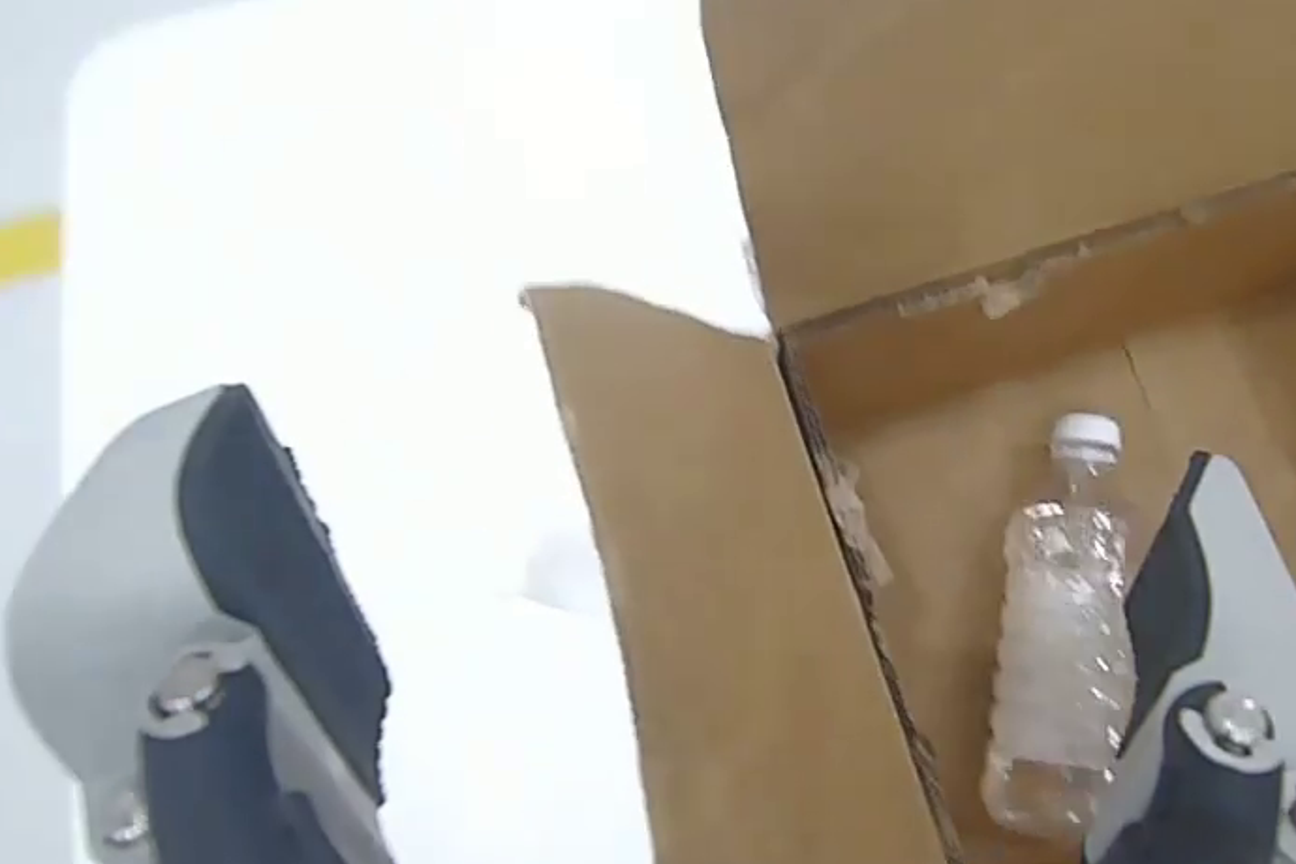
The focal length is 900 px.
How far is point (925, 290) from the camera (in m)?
0.313
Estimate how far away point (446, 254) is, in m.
0.494
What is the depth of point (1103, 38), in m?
0.253
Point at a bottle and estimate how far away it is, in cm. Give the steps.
Location: (1060, 701)
Endpoints: (1048, 837), (1087, 414)
Span in pixels = √((1087 - 1048)² + (837 - 414)²) = 425 px
Actual span ≈ 18.5 cm
Distance = focal length · actual span / span in pixels = 900 · 18.5 / 425 = 39.2 cm
